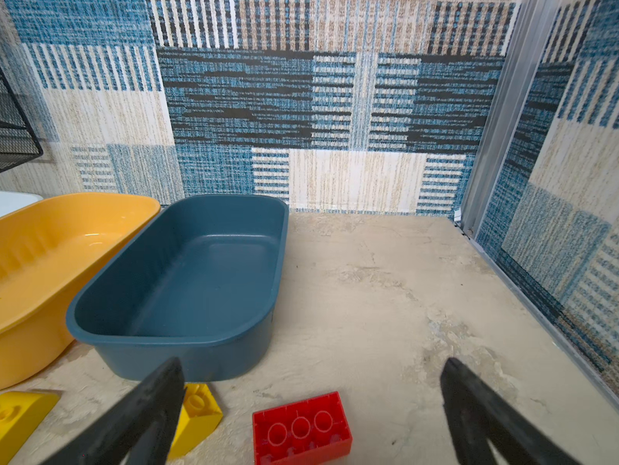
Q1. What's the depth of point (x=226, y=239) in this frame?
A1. 40.0 centimeters

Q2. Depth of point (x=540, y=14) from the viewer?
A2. 36.0 centimeters

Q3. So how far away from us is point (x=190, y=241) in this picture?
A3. 38.5 centimeters

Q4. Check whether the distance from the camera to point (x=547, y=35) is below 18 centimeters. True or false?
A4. false

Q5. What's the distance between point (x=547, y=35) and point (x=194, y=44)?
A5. 51.7 centimeters

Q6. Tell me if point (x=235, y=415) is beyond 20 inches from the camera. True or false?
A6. false

